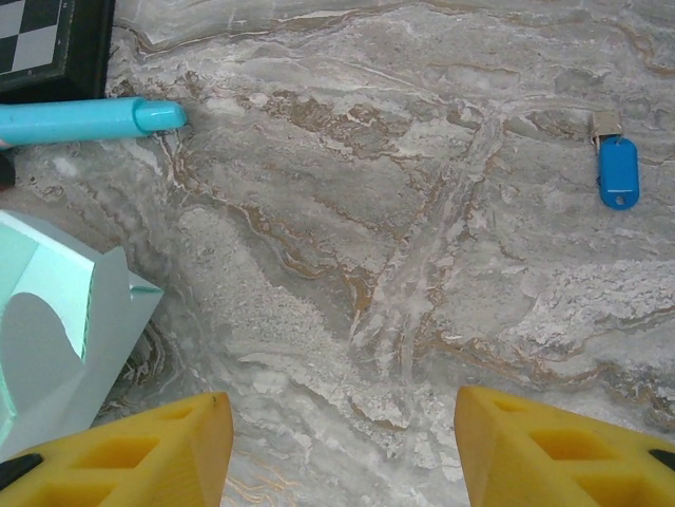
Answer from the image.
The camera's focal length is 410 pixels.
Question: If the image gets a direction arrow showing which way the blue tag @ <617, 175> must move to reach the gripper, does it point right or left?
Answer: Left

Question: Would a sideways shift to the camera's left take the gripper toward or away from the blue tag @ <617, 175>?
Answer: Away from

